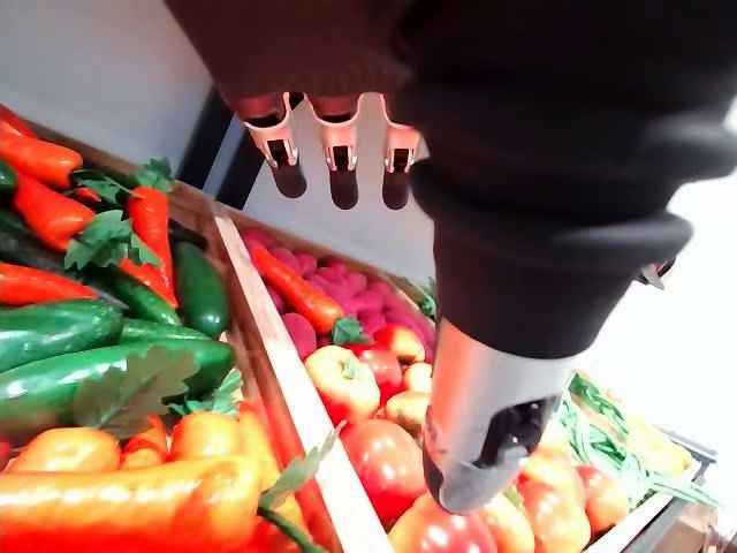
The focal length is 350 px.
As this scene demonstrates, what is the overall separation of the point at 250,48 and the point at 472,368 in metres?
0.093

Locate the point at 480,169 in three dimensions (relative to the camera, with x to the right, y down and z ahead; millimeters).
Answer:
(19, -21, 63)

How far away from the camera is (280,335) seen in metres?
0.268

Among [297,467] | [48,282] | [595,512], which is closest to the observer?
[297,467]

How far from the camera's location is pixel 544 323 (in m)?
0.082

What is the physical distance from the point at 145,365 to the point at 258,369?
0.093 m

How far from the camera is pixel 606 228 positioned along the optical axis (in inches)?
2.60

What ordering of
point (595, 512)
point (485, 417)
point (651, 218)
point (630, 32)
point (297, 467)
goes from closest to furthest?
point (630, 32)
point (651, 218)
point (485, 417)
point (297, 467)
point (595, 512)

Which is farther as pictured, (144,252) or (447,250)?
(144,252)

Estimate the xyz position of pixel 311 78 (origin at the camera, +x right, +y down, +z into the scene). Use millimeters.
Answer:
(-15, -47, 80)

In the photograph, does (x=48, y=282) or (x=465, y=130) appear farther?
(x=48, y=282)

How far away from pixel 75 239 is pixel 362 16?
0.915ft

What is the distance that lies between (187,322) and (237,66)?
242 mm

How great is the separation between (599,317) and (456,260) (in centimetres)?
3.5

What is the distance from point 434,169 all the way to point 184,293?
0.937 ft

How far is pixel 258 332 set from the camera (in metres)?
0.259

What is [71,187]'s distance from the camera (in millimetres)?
296

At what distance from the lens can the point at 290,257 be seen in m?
0.458

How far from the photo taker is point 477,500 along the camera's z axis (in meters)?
0.109

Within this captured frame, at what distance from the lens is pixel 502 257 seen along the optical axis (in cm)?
7.4

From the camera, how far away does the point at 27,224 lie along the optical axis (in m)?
0.243

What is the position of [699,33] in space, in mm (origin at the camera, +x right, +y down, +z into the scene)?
(39, -31, 42)

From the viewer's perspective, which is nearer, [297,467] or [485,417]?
[485,417]
